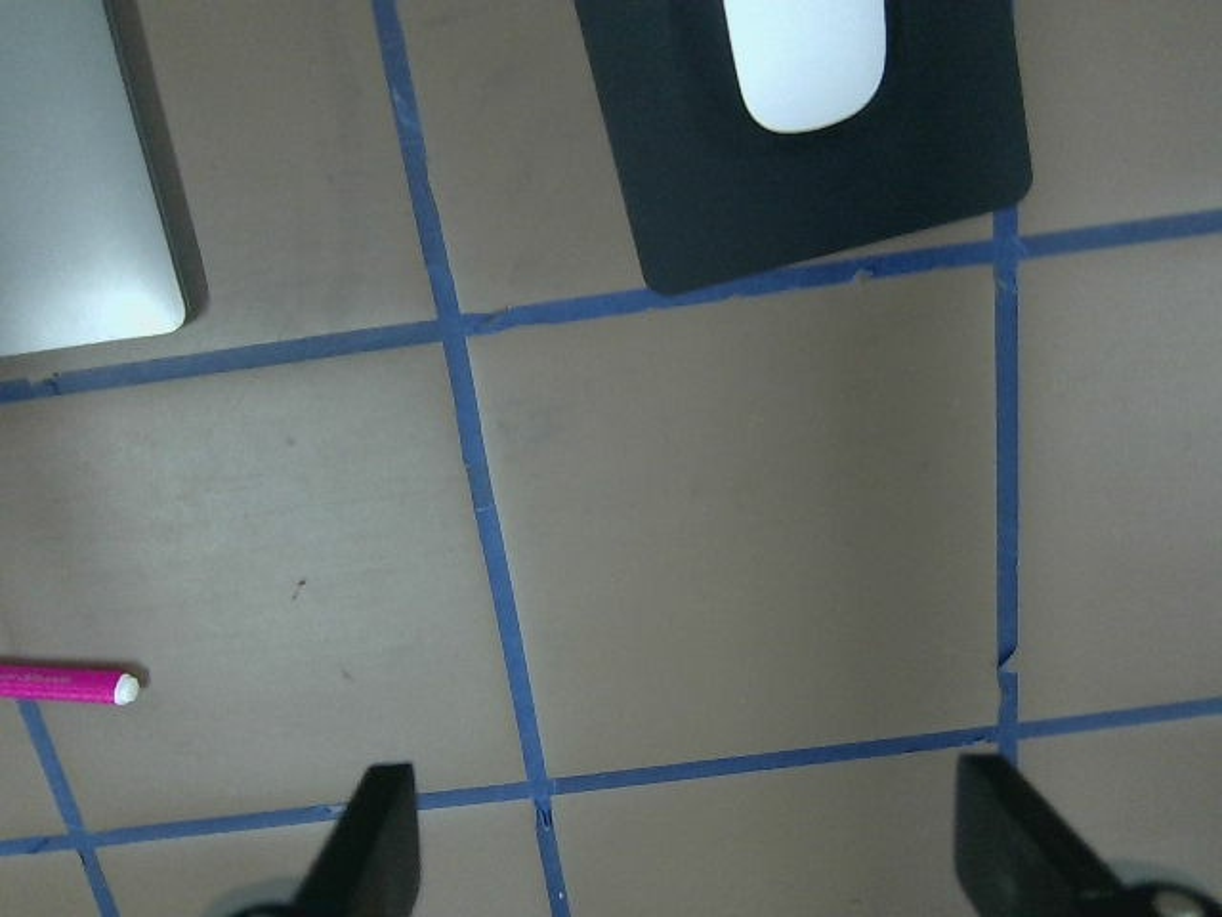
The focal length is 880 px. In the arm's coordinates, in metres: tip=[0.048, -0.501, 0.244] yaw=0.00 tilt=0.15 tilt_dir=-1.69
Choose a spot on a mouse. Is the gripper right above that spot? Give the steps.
Mouse: at (808, 56)
Going straight down, the gripper lands at: (652, 456)
Error right in the image ≈ 0.061 m
Error up in the image ≈ 0.164 m
Image right, in the arm's axes = (cos(yaw), sin(yaw)) = (cos(0.00), sin(0.00)) = (1.000, 0.000)
Image up, in the arm's axes = (-sin(yaw), cos(yaw)) = (0.000, 1.000)
Move = error right · image right + error up · image up = 0.061 · (1.000, 0.000) + 0.164 · (0.000, 1.000) = (0.061, 0.164) m
Target = tip + move = (0.048, -0.501) + (0.061, 0.164) = (0.109, -0.337) m
Length of the move = √(0.061² + 0.164²) = 0.175 m
Lined up (within 0.02 m)? 0.175 ≥ 0.02, so no
